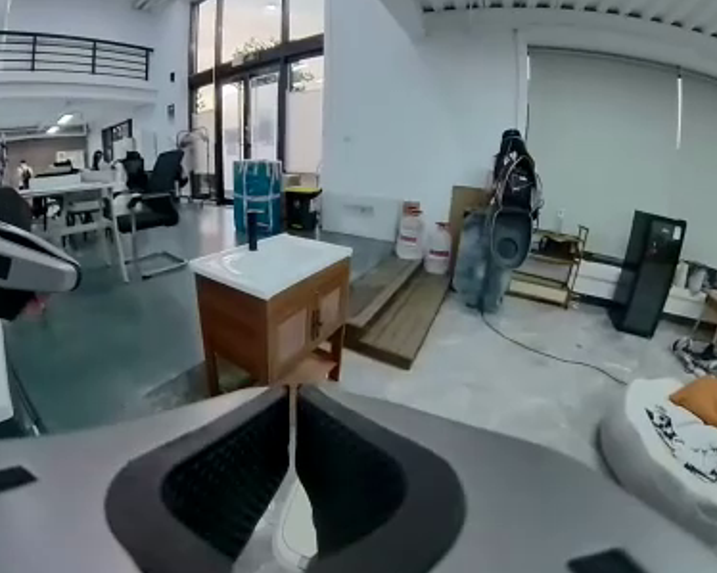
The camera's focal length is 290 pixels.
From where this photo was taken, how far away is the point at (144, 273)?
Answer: 1.87 meters
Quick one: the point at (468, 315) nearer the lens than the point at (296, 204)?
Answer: yes
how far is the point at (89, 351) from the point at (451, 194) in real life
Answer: 3.35 meters
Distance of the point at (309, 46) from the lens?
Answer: 3.31 meters
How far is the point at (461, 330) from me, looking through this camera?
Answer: 2.24 meters
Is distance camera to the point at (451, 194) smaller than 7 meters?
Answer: yes
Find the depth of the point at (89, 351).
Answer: 1.03 meters
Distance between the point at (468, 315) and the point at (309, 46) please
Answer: 4.05 meters
